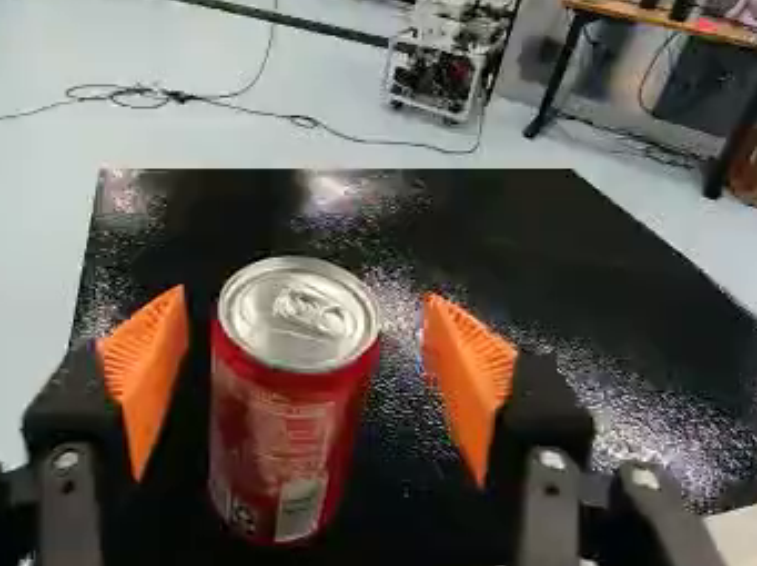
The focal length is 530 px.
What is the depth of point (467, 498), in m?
0.257
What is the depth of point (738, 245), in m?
2.220
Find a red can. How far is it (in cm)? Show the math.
Pixel: (294, 427)
Edge pixels: (212, 398), (362, 402)
Apparent span = √((362 - 212)² + (402 - 398)²) = 150 px
Physical span ≈ 6.1 cm
Distance from the camera = focal length · physical span / apparent span = 530 · 6.1 / 150 = 21.6 cm
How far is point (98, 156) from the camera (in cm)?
204.5
